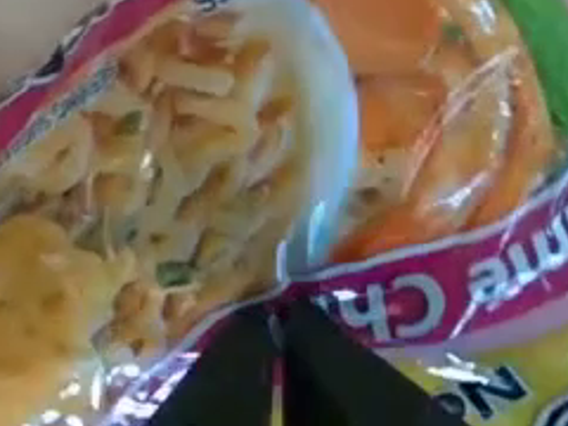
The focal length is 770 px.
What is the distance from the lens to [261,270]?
10.0 cm

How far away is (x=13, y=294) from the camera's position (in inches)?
3.73

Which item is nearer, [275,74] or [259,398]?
[259,398]

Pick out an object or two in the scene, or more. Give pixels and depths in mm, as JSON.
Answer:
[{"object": "yellow-green packet", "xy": [176, 240], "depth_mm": 98}]

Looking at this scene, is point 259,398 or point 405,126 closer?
point 259,398

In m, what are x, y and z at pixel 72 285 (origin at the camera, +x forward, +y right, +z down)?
(0.095, -0.027, 0.009)

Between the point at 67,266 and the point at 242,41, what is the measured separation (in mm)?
36

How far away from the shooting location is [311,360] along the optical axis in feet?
0.282

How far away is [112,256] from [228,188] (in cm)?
1.7

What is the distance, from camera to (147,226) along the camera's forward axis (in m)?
0.097

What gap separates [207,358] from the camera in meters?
0.086

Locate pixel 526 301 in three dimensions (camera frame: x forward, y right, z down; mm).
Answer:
(105, 32, 12)

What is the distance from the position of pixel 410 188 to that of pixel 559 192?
20 mm

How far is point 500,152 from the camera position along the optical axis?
0.102m

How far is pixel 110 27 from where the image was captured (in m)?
0.101

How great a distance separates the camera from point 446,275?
4.06 inches

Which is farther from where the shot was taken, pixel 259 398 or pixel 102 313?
pixel 102 313
